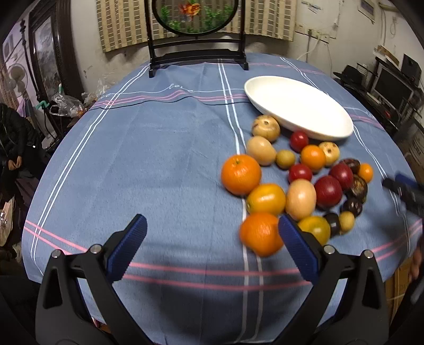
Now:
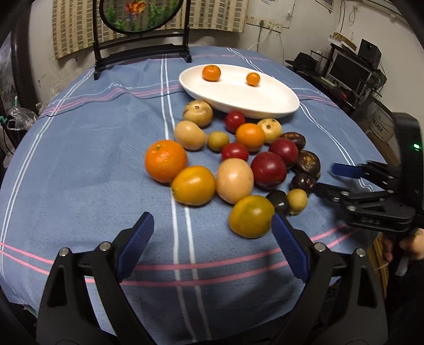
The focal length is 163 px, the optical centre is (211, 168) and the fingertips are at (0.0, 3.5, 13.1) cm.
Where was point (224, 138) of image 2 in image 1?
[292, 157]
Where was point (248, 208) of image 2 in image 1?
[312, 227]
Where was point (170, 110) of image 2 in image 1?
[236, 120]
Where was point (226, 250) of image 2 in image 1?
[288, 262]
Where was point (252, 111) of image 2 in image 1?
[315, 133]
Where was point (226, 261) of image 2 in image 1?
[287, 271]
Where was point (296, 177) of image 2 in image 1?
[347, 201]
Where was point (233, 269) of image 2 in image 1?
[292, 278]
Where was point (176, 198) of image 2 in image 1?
[250, 211]
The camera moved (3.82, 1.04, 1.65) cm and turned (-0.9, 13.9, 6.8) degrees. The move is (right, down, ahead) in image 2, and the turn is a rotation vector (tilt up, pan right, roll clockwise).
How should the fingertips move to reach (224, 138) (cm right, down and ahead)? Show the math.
Same point in image 1: (292, 157)
Lens distortion: too large to triangulate
Depth ≈ 20.2 cm
Right of the camera = (x - centre x) · depth / focal length = (224 - 211) · 20.2 / 163 = 1.6 cm
Down from the camera = (y - centre y) · depth / focal length = (138 - 168) · 20.2 / 163 = -3.7 cm
From the fingertips = (right, down, depth) - fingertips = (1.6, -3.7, 20.2) - (0.0, 3.5, 13.1) = (1.6, -7.2, 7.1) cm
Between the fingers? no
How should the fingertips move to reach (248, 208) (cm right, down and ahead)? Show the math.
Same point in image 1: (312, 227)
Lens distortion: too large to triangulate
Depth ≈ 12.9 cm
Right of the camera ≈ 3.0 cm
Down from the camera ≈ 3.3 cm
From the fingertips = (right, down, depth) - fingertips = (3.0, 3.3, 12.9) - (0.0, 3.5, 13.1) = (3.0, -0.2, -0.2) cm
Between the fingers? maybe
